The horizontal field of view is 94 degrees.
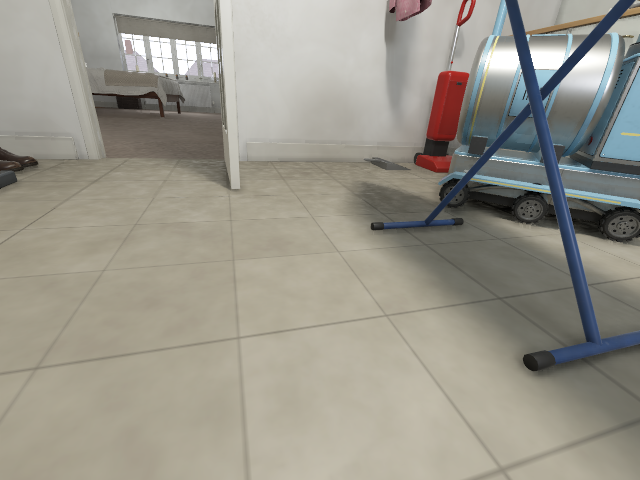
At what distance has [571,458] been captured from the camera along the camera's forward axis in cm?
38.3

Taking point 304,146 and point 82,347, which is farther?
point 304,146

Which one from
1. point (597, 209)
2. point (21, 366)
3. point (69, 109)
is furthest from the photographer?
point (69, 109)

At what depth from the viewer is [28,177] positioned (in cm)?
139.8

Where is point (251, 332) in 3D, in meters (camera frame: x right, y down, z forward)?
(-0.128, 0.172, 0.556)

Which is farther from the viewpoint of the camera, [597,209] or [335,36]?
[335,36]

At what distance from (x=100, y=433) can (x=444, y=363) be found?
512 mm

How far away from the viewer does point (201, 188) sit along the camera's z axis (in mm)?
1406

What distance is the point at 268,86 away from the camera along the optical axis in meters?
1.95

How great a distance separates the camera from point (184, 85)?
781.1 cm

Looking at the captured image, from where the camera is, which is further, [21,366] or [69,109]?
[69,109]

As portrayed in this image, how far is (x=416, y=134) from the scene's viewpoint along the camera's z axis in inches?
93.93

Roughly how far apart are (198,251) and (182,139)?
8.302 feet

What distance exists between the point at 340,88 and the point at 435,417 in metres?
2.11

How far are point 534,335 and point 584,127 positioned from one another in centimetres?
91.6

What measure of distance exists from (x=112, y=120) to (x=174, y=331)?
16.517 ft

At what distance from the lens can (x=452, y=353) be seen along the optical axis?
538mm

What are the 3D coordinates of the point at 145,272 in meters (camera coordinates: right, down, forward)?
(-0.421, 0.078, 0.720)

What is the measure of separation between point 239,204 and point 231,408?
0.92 m

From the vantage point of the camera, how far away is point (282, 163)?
209.8 centimetres

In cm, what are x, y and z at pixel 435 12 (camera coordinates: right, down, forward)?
(79.4, -156.3, 205.0)

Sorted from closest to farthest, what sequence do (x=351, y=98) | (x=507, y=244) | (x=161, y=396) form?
(x=161, y=396) → (x=507, y=244) → (x=351, y=98)

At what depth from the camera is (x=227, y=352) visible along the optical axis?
20.02 inches
